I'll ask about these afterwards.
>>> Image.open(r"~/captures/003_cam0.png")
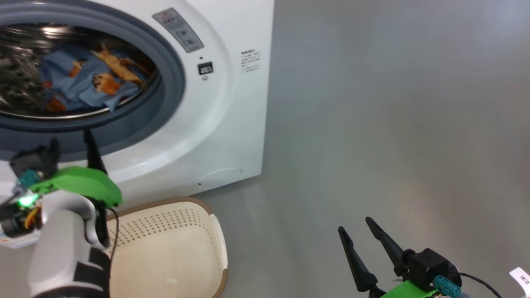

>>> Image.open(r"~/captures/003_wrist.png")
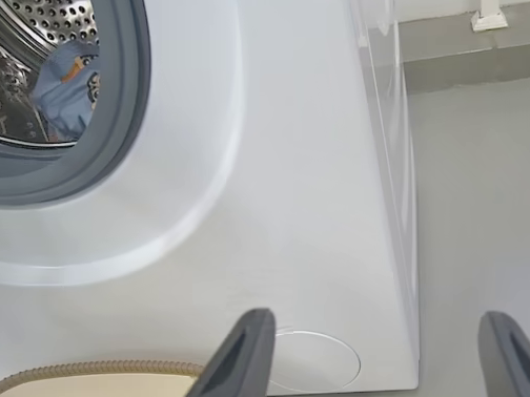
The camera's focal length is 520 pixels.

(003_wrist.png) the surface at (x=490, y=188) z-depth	732 millimeters.
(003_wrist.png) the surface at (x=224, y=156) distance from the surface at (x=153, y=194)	80 millimeters.
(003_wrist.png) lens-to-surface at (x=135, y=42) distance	349 millimeters.
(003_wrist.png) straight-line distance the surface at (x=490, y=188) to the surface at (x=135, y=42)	572 millimeters.
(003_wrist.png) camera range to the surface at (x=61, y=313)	512 millimeters.
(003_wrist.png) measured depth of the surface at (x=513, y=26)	979 millimeters.
